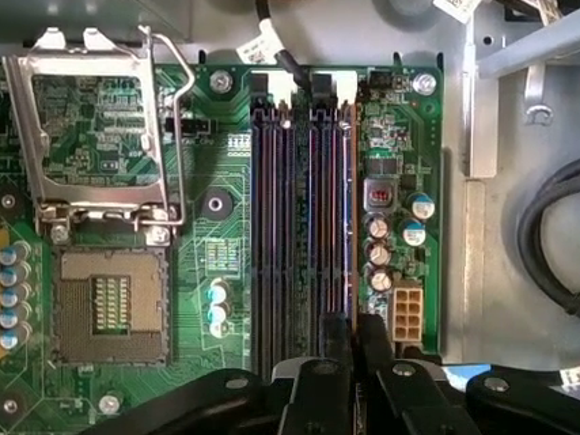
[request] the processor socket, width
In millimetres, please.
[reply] Just about 40 millimetres.
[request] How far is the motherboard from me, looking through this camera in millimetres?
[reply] Estimated at 189 millimetres.
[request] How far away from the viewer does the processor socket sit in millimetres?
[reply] Maybe 192 millimetres.
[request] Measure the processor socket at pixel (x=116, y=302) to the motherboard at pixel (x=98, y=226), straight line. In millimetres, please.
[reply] Around 28 millimetres.
